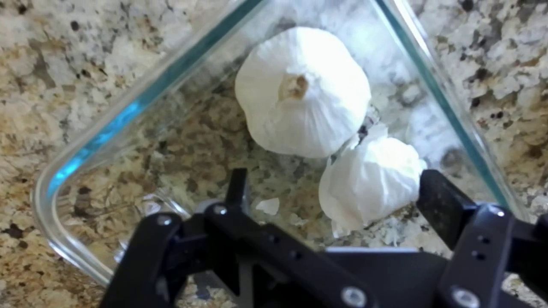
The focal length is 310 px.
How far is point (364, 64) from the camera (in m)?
0.169
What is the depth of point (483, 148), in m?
0.187
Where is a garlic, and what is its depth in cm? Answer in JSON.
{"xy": [301, 87], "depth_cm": 12.5}
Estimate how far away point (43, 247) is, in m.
0.208
